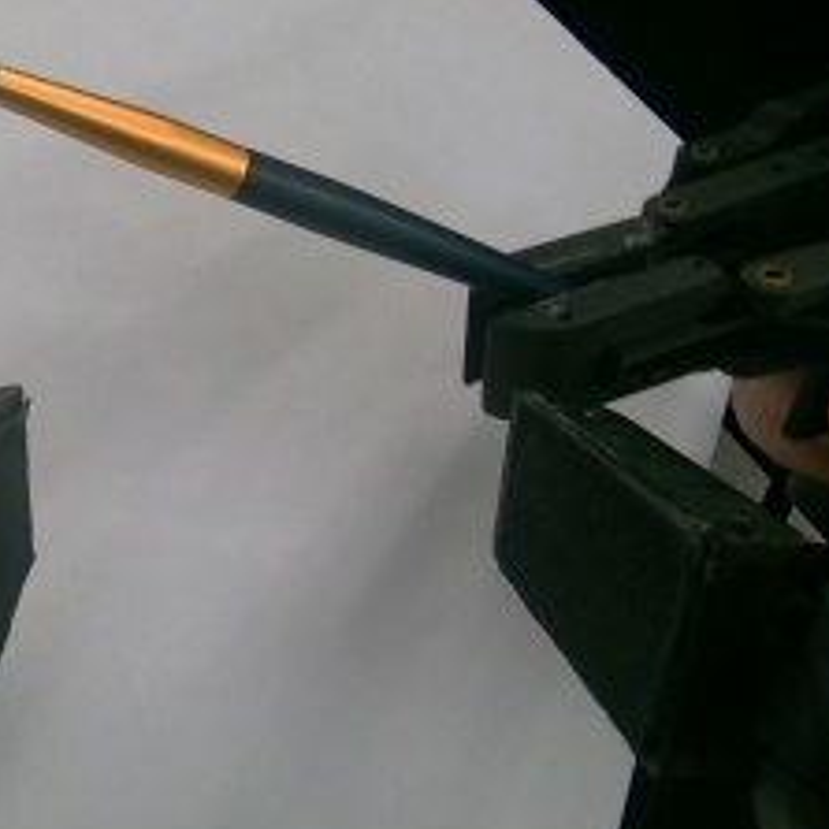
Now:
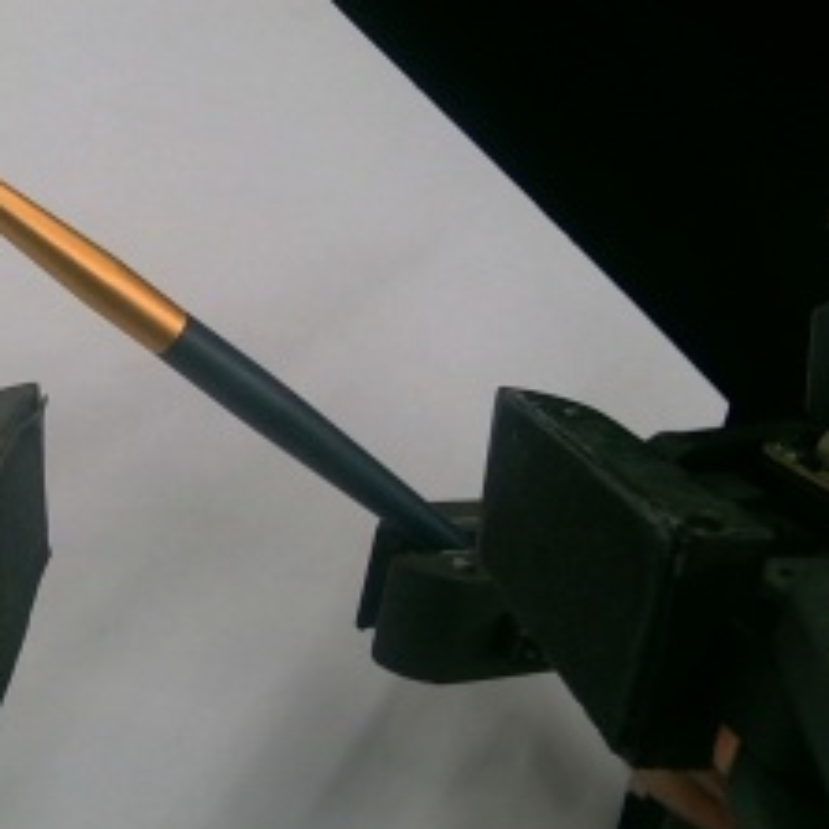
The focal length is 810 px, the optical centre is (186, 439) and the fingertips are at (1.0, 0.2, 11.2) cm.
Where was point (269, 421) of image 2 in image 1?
[349, 229]
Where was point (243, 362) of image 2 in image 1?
[315, 181]
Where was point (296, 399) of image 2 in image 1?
[381, 195]
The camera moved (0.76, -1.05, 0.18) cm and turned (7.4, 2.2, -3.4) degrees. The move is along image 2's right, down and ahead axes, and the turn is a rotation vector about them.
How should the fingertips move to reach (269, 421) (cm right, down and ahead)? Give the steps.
In image 1: (349, 229)
Lens distortion: small
With the camera's turn undone = (349, 229) rotated by (-7.4, -2.2, 3.4) degrees = (322, 347)
Shift in y = 347 − 421 = -74 px
Pixels from centre = 347 − 439 = -92 px
Depth = (focal length × move down − pixels from centre × move ahead) ÷ shift = (810 × (-1.05) − (-92) × 0.18) ÷ (-74) = (-850.5 − (-16.56)) ÷ (-74) = -833.94 ÷ (-74) = 11.3 cm
Right of the camera = (x − centre x) × depth ÷ focal length = (269 − 186) × 11.3 ÷ 810 = 1.2 cm
Down from the camera = (y − centre y) × depth ÷ focal length = (421 − 439) × 11.3 ÷ 810 = -0.3 cm
From the fingertips = (right, down, depth) − fingertips = (1.2, -0.3, 11.3) − (1.0, 0.2, 11.2) = (0.2, -0.5, 0.1) cm
Between the fingers? yes
